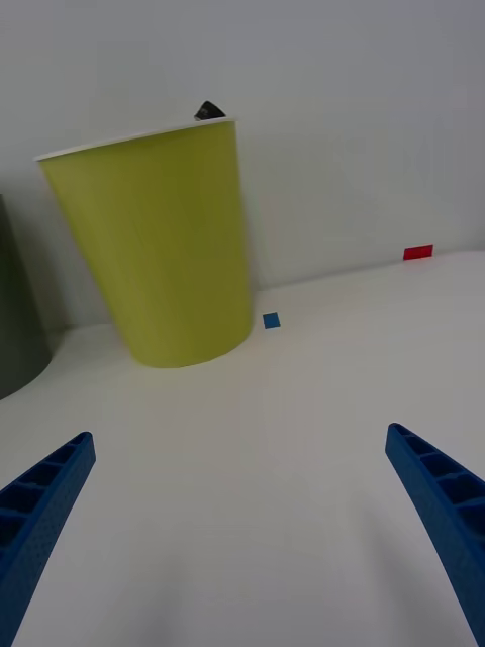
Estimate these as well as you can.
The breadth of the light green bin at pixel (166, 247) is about 0.168 meters.
